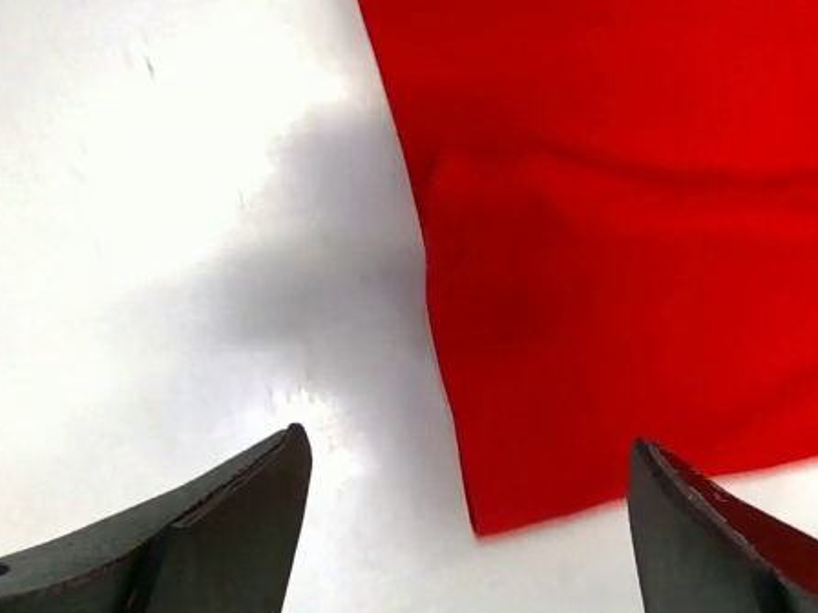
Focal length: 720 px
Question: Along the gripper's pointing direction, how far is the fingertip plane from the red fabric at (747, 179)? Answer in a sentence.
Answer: Depth-wise, along the approach, the red fabric at (747, 179) lies in front of the fingers by 0.113 m.

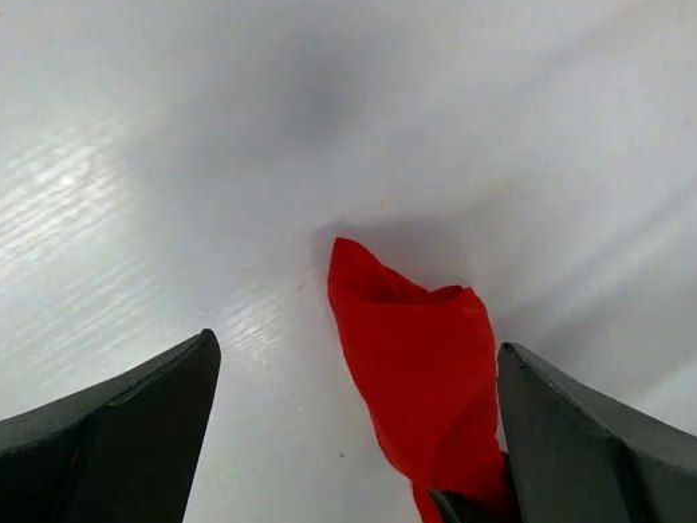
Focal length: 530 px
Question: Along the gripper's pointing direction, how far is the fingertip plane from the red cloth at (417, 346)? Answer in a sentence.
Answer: Depth-wise, along the approach, the red cloth at (417, 346) lies in front of the fingers by 0.063 m.

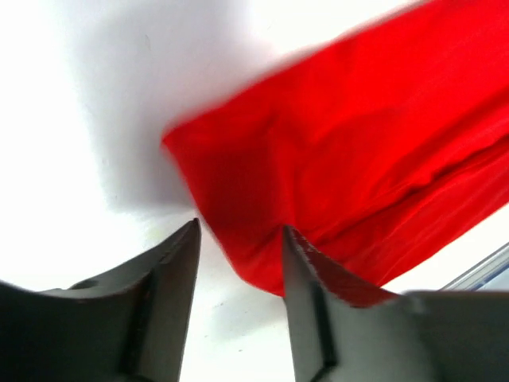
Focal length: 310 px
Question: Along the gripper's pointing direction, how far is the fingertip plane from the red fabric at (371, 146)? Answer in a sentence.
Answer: Depth-wise, along the approach, the red fabric at (371, 146) lies in front of the fingers by 0.054 m.

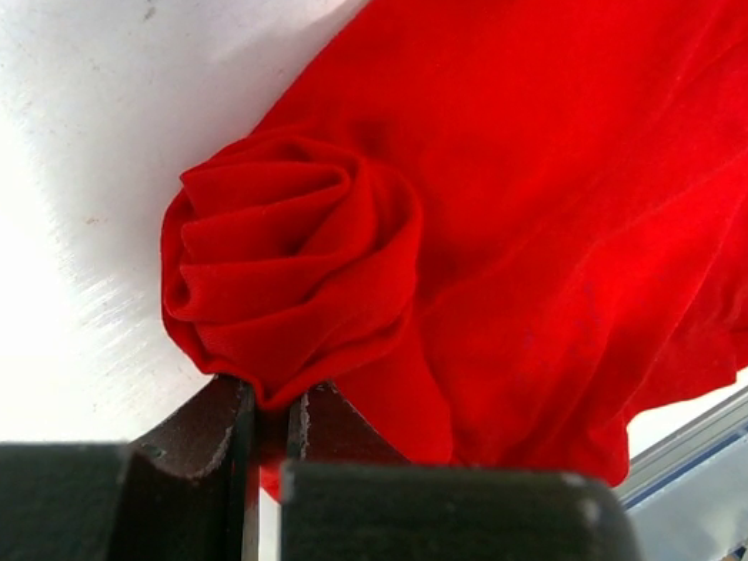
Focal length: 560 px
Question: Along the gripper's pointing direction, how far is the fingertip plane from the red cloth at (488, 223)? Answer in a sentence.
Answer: Depth-wise, along the approach, the red cloth at (488, 223) lies in front of the fingers by 0.033 m.

